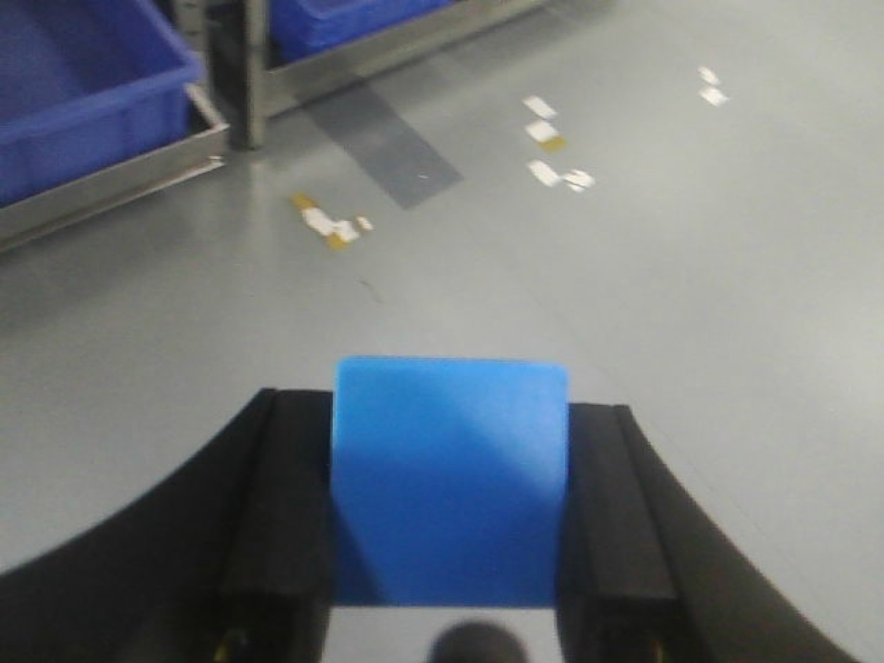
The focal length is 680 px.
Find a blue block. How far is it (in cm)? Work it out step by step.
Position in the image: (453, 477)
Endpoints: (447, 606), (451, 360)
Size in pixels = √((451 − 447)² + (606 − 360)²) = 246 px
Real size ≈ 3.9 cm
Depth = focal length × real size ÷ size in pixels = 680 × 3.9 ÷ 246 = 10.8 cm
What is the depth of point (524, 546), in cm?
10.1
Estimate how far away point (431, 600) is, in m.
0.106
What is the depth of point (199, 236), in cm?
127.7
